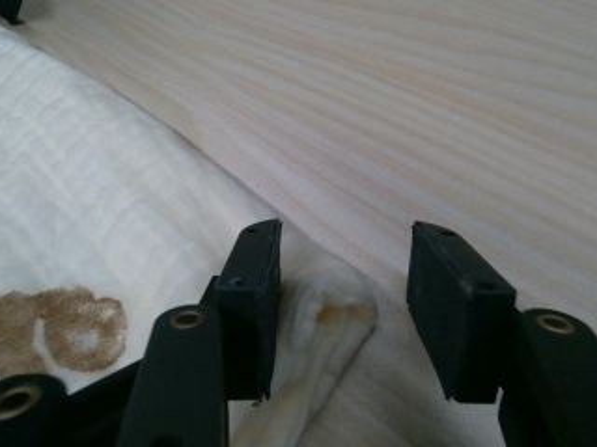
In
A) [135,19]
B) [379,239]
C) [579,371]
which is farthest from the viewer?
[135,19]

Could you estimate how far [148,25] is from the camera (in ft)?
0.593

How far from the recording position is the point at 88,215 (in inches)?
5.04

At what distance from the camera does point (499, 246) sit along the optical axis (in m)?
0.118

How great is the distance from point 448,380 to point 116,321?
0.074m

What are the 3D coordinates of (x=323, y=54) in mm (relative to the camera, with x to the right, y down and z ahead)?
(10, -68, 163)

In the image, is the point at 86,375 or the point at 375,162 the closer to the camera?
the point at 86,375

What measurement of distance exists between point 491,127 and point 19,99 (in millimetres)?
172

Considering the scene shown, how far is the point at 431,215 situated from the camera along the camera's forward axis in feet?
0.408

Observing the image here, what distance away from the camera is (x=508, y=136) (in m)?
0.136

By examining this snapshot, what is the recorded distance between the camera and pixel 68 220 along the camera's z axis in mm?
129

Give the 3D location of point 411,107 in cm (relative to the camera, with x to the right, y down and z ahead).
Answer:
(4.1, -4.2, 14.6)

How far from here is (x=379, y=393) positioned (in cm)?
10.2

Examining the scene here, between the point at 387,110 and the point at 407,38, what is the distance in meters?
0.041

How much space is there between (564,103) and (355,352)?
116 millimetres

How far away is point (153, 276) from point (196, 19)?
0.132 meters

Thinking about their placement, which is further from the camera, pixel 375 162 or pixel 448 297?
pixel 375 162

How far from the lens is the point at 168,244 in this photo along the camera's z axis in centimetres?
10.8

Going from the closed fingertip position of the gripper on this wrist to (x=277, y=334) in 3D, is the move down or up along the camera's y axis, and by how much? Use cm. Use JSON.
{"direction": "down", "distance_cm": 1.8}

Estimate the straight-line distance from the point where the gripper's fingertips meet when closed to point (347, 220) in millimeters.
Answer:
16

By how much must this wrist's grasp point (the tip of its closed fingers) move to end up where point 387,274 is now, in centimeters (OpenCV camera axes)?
(1.5, 0.8, 0.4)

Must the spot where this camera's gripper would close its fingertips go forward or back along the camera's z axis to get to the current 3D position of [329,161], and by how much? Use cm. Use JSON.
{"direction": "forward", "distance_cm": 2.5}

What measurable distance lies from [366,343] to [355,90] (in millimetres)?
93

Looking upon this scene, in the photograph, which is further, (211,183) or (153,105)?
(153,105)

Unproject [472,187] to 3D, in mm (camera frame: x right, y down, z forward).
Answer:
(56, -12, 128)

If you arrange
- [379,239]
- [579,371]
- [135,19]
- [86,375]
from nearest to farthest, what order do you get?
[579,371] < [86,375] < [379,239] < [135,19]

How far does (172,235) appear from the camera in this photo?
0.108 m
